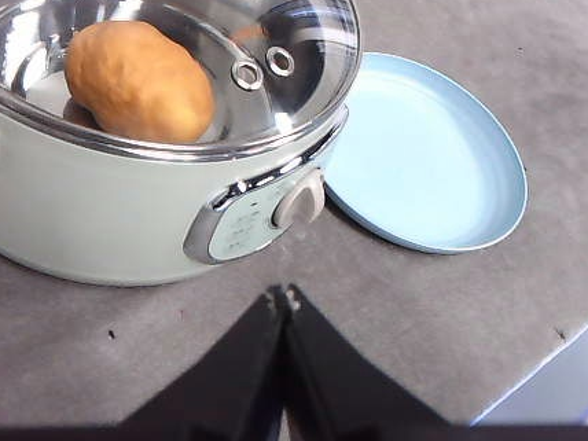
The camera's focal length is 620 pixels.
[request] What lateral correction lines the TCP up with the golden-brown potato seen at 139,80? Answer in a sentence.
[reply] I need to move sideways to line up with the golden-brown potato seen at 139,80, and the move is 75 mm left.
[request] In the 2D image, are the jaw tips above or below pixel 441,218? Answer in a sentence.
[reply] The jaw tips appear below pixel 441,218 in the 2D image.
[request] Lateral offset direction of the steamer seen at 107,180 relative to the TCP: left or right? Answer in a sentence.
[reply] To center on the steamer seen at 107,180, the arm must translate left.
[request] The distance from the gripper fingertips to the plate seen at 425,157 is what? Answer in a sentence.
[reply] The plate seen at 425,157 sits 402 mm from the gripper's fingertips.
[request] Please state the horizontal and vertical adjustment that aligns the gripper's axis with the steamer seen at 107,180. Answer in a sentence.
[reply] The sideways and vertical offset from the gripper's axis to the steamer seen at 107,180 is 74 mm left and 22 mm down.
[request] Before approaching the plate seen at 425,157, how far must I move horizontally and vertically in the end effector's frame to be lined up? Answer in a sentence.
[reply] Aligning the claw with the plate seen at 425,157 in the end effector's frame takes 118 mm right and 91 mm down.
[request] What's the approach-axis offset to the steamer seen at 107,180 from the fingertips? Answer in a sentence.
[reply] Along the tool axis, the steamer seen at 107,180 sits beyond the tool tip by 135 mm.
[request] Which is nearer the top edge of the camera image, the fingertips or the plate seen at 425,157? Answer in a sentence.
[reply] The plate seen at 425,157 is closer to the top edge than the fingertips.
